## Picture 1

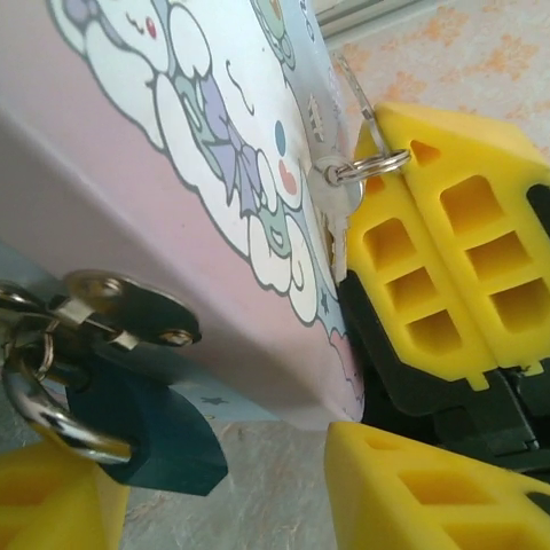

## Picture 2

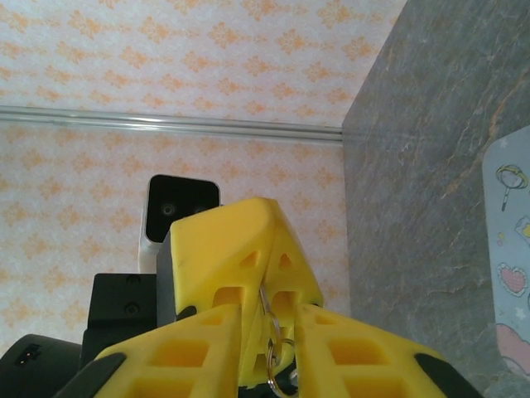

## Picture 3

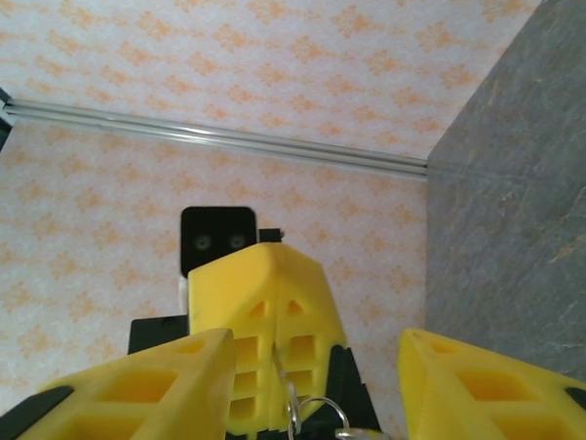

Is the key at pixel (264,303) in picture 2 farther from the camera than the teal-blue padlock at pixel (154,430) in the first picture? yes
